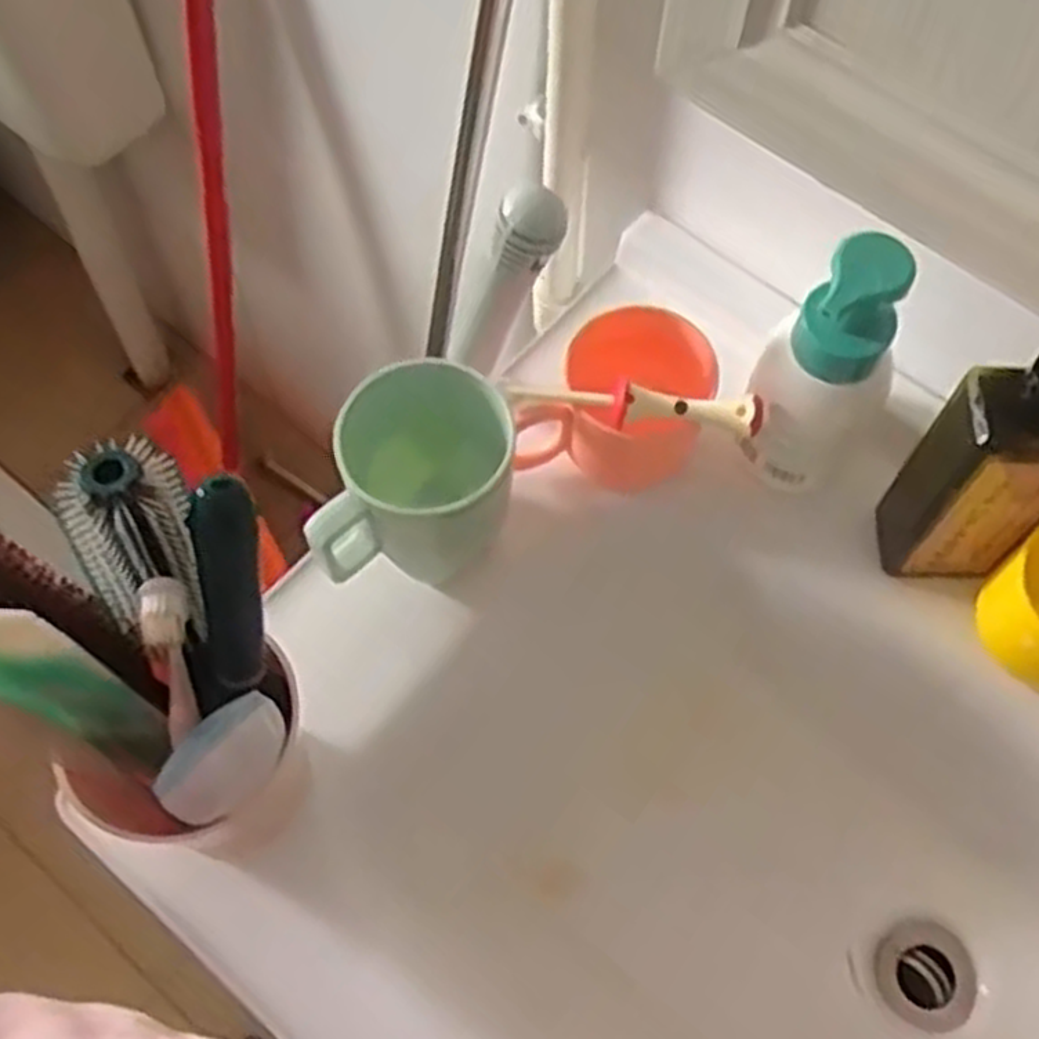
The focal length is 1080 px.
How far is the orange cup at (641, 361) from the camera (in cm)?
57.8
